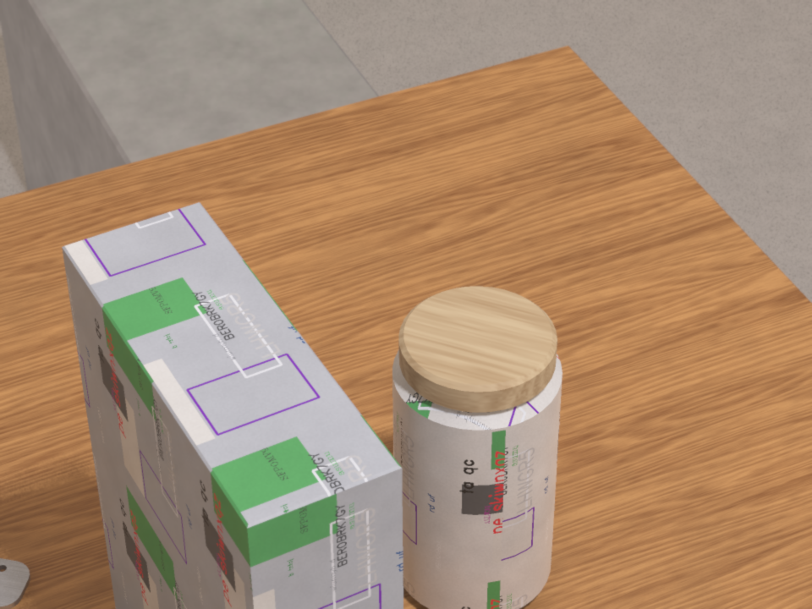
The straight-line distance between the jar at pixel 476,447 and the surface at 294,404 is 158 millimeters.
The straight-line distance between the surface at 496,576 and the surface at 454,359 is 110 millimeters.
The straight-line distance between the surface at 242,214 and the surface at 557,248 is 172 millimeters.
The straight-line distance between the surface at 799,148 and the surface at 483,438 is 1962 millimeters.
